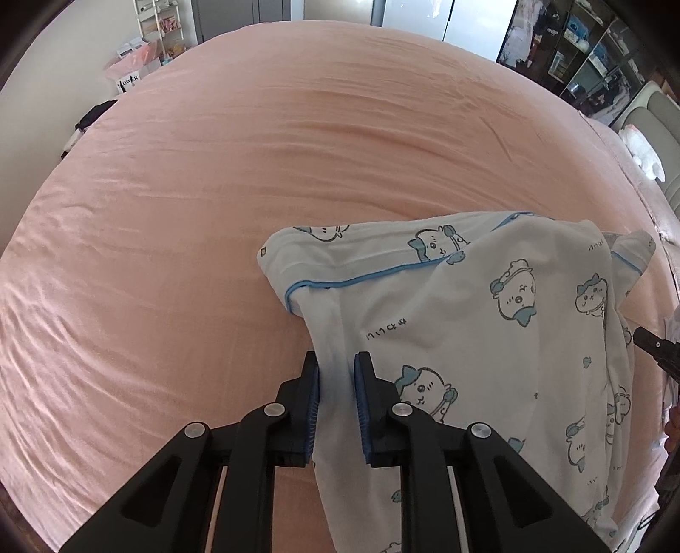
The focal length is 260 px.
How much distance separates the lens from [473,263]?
0.12 m

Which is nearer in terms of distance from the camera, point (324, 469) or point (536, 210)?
point (324, 469)

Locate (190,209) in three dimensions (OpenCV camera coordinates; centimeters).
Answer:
(-9.4, -5.3, 14.5)

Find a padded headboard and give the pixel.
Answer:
[653,127]

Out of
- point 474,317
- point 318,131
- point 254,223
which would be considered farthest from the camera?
point 318,131

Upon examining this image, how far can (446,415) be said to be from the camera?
0.10 meters

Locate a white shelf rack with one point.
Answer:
(159, 30)

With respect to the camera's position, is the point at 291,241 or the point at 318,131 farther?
the point at 318,131

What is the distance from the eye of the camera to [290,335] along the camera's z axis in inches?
4.68

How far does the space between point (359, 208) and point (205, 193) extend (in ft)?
0.34

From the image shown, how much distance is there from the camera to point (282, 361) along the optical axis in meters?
0.11

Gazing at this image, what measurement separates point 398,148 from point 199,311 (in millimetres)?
181

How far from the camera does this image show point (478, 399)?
101mm

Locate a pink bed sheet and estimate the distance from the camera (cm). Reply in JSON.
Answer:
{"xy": [211, 191], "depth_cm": 15.2}

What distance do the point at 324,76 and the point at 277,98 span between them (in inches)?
3.33

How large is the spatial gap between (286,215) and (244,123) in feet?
0.41

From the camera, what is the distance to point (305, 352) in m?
0.12

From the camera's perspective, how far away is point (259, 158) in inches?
6.55

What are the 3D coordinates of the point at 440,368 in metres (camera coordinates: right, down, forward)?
(0.047, 0.035, 0.110)

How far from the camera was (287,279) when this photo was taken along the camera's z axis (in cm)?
12.2

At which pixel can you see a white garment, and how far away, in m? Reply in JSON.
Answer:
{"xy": [474, 322], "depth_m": 0.113}
